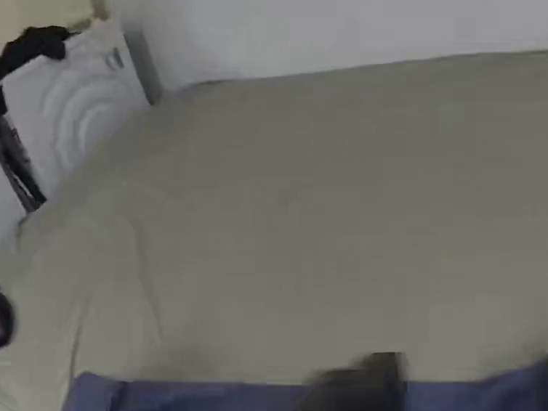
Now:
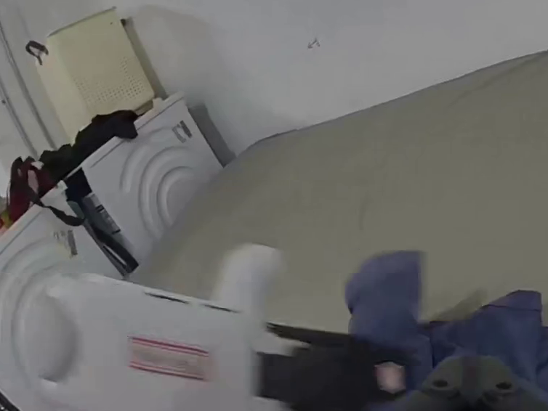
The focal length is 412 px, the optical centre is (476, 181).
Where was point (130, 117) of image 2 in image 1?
[62, 36]
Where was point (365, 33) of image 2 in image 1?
out of view
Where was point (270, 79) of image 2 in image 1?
[216, 20]
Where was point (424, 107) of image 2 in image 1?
[374, 86]
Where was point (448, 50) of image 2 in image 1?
[411, 29]
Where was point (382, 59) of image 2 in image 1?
[339, 23]
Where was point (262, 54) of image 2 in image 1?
out of view
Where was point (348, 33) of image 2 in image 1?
out of view
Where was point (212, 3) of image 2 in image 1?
out of view
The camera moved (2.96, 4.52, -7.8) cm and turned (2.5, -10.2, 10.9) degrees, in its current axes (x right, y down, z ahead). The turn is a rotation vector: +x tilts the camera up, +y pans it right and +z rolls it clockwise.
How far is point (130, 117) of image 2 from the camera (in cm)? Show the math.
In image 1: (62, 36)
Lens distortion: too large to triangulate
Depth by eye ≈ 110.9 cm
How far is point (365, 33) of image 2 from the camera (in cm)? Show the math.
In image 1: out of view, so can't triangulate
Depth by eye ≈ 129.2 cm
